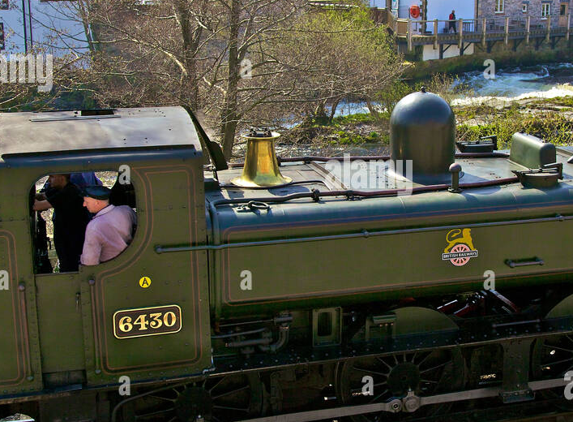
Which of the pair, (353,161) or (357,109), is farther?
(357,109)

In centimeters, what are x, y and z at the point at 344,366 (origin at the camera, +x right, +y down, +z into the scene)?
(55, 147, 785)

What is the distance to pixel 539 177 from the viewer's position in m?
7.97

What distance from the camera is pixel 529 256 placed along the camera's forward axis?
25.9 ft

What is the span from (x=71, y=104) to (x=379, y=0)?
1098 inches

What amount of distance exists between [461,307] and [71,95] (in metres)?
26.8

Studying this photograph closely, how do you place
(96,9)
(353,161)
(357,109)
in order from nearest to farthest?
(353,161), (96,9), (357,109)

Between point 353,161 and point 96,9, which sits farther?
point 96,9

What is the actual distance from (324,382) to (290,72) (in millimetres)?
12162

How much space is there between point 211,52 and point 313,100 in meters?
2.60

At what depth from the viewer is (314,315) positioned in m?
7.79

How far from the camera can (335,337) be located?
788 centimetres

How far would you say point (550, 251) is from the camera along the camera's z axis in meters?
7.97

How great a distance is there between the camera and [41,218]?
7.72 metres

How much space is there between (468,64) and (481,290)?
43811 mm

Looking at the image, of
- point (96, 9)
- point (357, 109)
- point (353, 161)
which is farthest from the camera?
point (357, 109)

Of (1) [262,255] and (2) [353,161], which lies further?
(2) [353,161]

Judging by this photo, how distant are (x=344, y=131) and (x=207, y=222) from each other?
26150 millimetres

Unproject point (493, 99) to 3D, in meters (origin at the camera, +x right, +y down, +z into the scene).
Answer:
(9.51, -5.12, 37.51)

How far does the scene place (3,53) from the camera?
22.6 meters

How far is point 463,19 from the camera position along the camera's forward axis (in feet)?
172

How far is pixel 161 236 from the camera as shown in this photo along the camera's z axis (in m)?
6.91

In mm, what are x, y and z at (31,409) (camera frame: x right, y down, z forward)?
(-2096, 1638, 7120)
